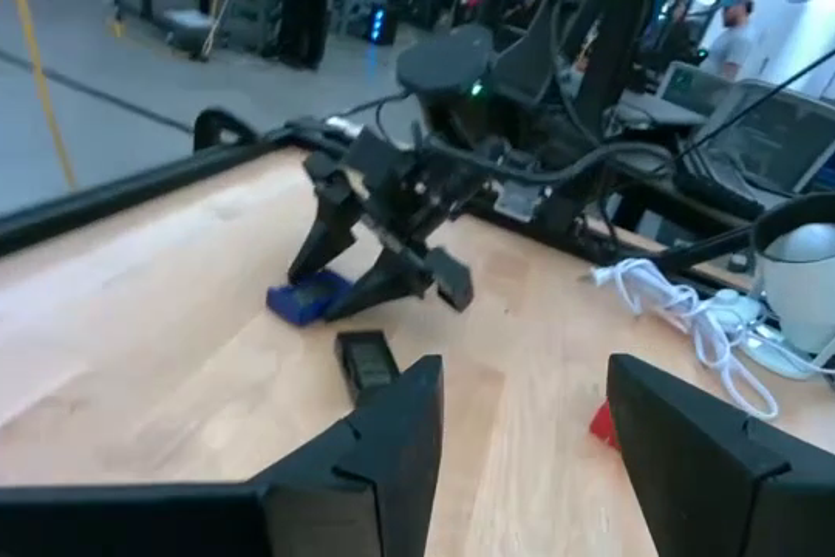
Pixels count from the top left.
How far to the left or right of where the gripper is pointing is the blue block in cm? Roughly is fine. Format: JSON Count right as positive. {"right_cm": -14}
